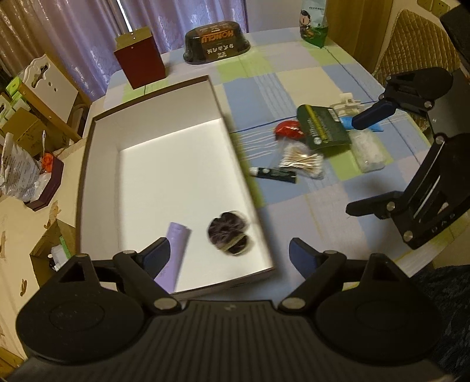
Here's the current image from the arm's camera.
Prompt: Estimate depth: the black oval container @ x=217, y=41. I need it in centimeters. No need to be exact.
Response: 53 cm.

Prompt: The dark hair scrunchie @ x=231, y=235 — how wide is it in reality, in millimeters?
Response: Probably around 64 mm.

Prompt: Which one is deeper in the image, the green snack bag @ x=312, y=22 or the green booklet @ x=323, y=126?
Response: The more distant is the green snack bag.

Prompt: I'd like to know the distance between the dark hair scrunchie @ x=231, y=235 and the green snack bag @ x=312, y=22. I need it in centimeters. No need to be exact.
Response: roughly 66 cm

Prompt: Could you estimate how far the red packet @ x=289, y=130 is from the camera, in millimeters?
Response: That's 387 mm.

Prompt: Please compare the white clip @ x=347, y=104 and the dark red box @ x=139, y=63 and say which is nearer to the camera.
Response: It's the white clip.

